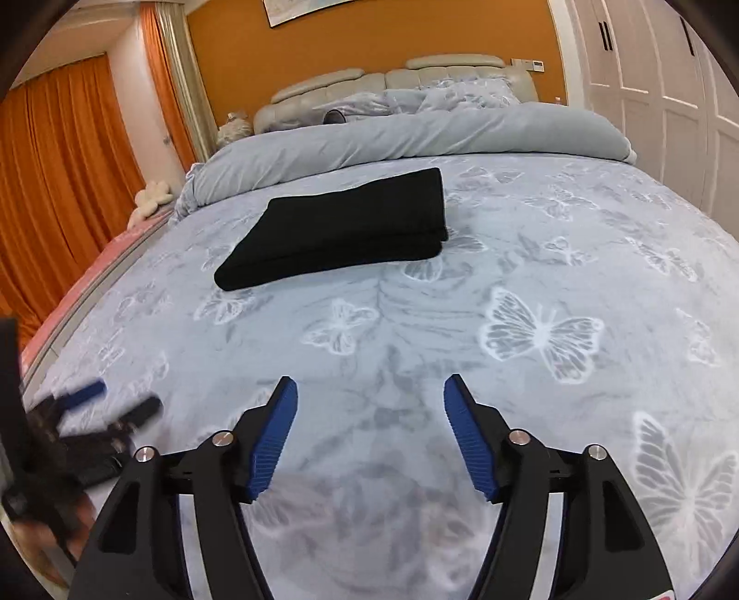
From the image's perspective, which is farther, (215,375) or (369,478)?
(215,375)

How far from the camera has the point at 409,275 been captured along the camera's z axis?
304mm

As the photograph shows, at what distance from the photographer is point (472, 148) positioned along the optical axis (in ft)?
2.295

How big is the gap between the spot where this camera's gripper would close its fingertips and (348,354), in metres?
0.110

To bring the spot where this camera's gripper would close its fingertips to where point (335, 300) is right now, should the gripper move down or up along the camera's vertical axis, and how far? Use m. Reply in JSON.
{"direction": "up", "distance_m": 0.047}

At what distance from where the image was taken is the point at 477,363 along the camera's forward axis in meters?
0.202

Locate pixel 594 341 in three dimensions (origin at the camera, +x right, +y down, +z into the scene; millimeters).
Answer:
(185, 25, 184)

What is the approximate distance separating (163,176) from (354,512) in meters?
2.519

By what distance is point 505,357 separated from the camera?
0.656ft

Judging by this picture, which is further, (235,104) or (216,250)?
(235,104)

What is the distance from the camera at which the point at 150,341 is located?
328 millimetres

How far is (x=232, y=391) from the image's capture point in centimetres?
23.2

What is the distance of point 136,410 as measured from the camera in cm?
13.4

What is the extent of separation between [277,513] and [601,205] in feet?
1.956

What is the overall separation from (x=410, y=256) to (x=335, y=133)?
75.8 cm

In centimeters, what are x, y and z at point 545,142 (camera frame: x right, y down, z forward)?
(50.9, -49.4, 61.5)

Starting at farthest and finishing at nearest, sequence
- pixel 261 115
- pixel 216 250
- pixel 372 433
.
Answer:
pixel 261 115
pixel 216 250
pixel 372 433

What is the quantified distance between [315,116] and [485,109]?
78.2 cm

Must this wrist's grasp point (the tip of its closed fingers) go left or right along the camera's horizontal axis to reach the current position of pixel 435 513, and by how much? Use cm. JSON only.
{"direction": "right", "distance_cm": 3.5}

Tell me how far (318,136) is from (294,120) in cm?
44.6

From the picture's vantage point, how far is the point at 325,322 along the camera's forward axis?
27.5 cm

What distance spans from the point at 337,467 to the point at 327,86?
6.487 feet

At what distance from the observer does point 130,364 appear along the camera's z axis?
0.299 metres

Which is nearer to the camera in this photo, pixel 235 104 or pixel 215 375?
pixel 215 375

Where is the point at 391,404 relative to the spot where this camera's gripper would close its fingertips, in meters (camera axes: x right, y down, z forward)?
(0.013, 0.029, 0.064)

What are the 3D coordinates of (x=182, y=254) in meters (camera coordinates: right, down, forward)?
(-0.462, -0.138, 0.581)

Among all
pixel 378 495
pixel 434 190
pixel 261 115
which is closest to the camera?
pixel 378 495
